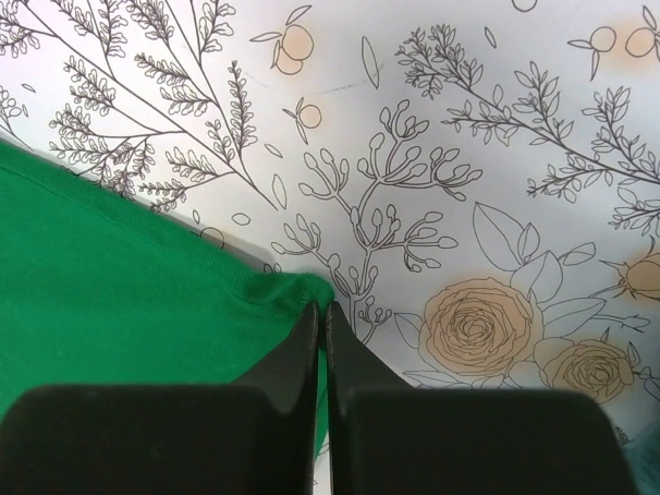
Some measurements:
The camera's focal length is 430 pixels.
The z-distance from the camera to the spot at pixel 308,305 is 139 millimeters.
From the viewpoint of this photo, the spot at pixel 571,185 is 124 millimeters away.
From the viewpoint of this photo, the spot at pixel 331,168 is 134 millimeters away.
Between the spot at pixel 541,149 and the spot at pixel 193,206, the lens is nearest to the spot at pixel 541,149.
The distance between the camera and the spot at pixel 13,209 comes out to 155 millimeters.
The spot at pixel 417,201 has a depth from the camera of 133 millimeters.
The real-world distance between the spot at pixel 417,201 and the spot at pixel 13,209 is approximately 145 millimeters.
